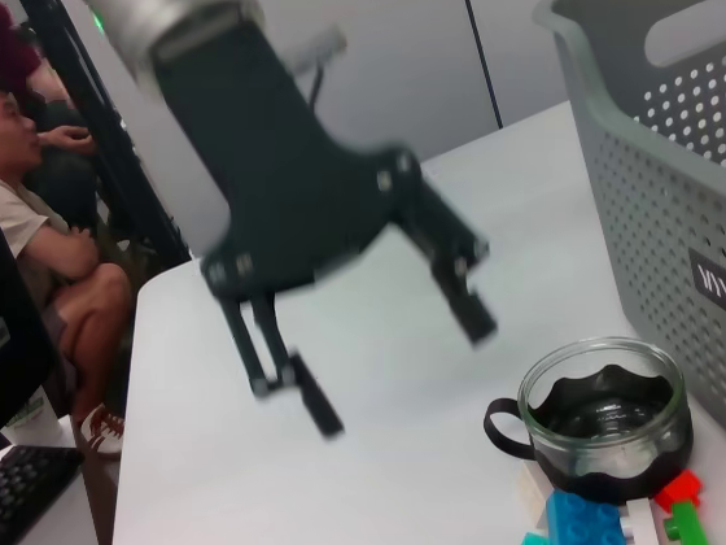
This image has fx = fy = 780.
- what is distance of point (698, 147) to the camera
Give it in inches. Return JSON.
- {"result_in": 18.5}
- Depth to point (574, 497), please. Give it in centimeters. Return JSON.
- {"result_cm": 35.9}
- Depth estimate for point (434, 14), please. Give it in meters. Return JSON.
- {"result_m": 0.833}
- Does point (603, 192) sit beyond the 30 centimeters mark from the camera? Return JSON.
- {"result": true}
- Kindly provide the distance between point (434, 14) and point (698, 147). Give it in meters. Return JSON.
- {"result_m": 0.431}
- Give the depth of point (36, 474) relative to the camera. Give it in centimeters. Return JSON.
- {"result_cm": 89.0}
